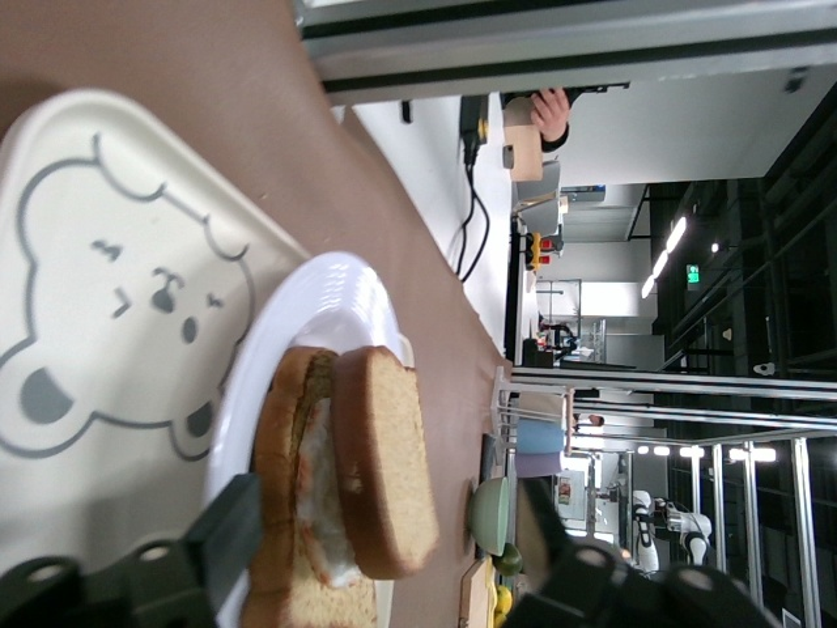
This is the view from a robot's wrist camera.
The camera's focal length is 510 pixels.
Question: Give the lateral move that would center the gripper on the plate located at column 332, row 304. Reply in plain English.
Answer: For the plate located at column 332, row 304: 1.5 inches to the left.

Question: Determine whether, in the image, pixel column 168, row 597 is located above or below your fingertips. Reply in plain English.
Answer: Pixel column 168, row 597 appears below the fingertips in the image.

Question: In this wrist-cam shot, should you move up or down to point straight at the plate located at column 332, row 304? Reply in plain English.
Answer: In the picture, up.

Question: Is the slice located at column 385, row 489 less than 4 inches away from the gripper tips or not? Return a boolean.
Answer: True

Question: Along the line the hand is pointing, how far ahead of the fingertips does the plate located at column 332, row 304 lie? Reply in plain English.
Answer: Roughly 4.4 inches ahead of the tips.

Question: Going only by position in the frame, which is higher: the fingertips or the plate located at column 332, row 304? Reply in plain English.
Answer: The plate located at column 332, row 304 is higher in the frame.

